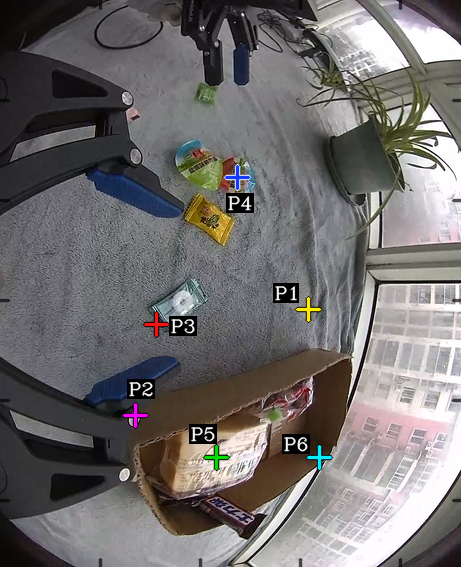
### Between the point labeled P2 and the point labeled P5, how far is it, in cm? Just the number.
12.1

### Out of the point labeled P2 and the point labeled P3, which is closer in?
point labeled P2

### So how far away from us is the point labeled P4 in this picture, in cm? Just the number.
19.1

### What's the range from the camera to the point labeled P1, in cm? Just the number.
27.7

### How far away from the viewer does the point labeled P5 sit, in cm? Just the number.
14.1

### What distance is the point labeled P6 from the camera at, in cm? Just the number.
22.6

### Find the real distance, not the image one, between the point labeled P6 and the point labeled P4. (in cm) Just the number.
37.4

